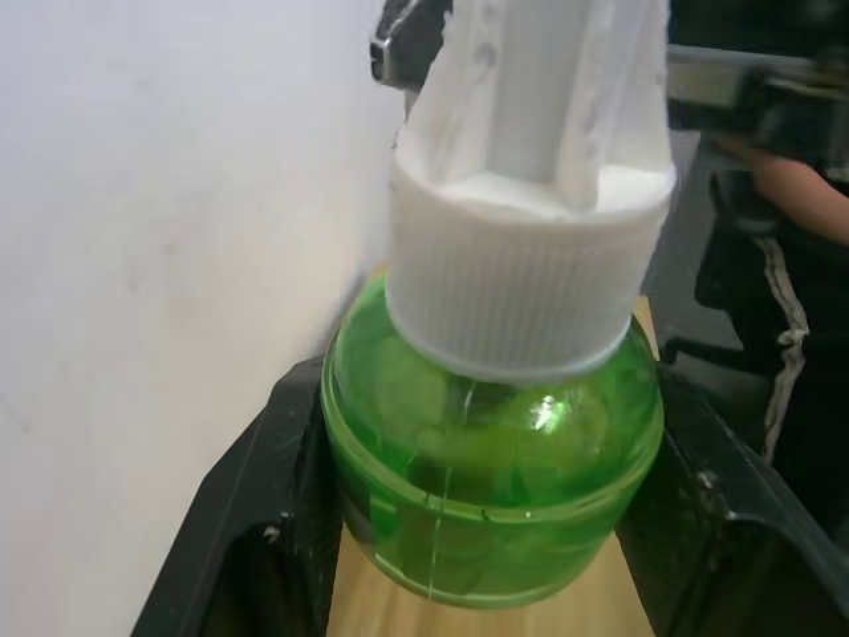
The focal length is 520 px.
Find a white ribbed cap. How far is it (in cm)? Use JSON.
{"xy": [535, 173], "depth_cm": 5.3}
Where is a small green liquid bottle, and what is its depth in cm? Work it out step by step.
Location: (484, 490)
Opposite edges: (328, 427), (642, 478)
Size in the image = sqrt((642 - 328)^2 + (478 - 427)^2) = 318 px
True size ≈ 3.9 cm
Distance = focal length * true size / size in the image = 520 * 3.9 / 318 = 6.4 cm
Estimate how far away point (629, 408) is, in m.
0.06
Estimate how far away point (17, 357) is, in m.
0.21
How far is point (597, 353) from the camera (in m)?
0.06
